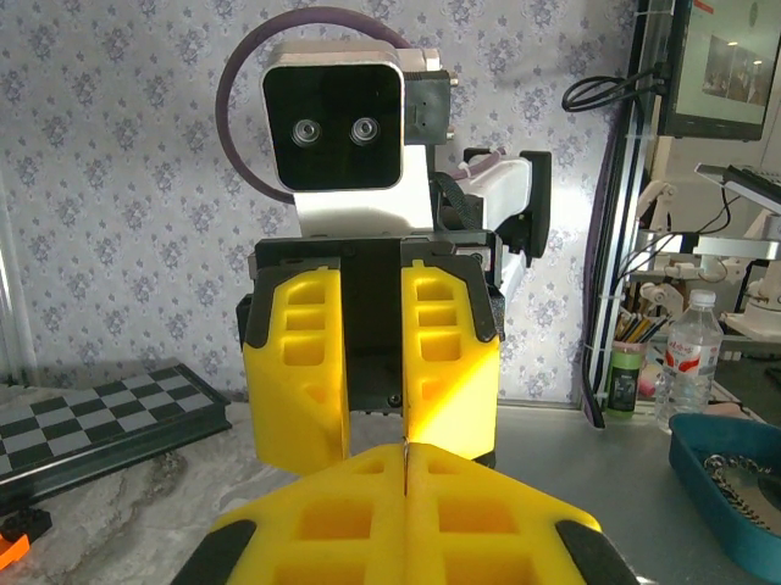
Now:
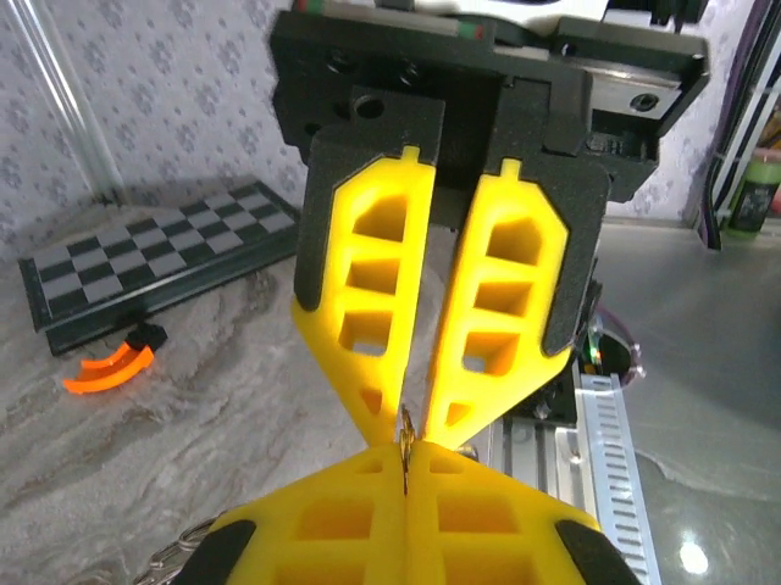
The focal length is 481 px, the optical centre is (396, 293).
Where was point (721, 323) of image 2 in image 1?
[612, 493]
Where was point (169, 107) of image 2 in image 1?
[103, 294]
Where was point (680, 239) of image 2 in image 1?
[570, 418]
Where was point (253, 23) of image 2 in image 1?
[196, 229]
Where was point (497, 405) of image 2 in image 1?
moved
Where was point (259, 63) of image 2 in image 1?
[196, 261]
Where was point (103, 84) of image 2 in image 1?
[41, 271]
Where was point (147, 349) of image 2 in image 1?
[23, 539]
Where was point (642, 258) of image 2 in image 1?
[539, 436]
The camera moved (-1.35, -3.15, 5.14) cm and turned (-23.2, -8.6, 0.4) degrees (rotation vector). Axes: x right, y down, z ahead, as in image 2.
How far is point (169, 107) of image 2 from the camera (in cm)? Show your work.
Match in image 1: (103, 294)
Lens distortion: small
Without the rotation = (103, 294) rotated by (23.2, 8.6, -0.4) degrees = (175, 98)
Disparity in y = 98 − 107 = -9 px, too small to triangulate
Estimated depth ≈ 78.6 cm
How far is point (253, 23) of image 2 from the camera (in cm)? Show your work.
Match in image 1: (196, 229)
Lens distortion: small
Without the rotation = (196, 229) rotated by (23.2, 8.6, -0.4) degrees = (253, 18)
Disparity in y = 18 − 23 = -5 px, too small to triangulate
Estimated depth ≈ 67.9 cm
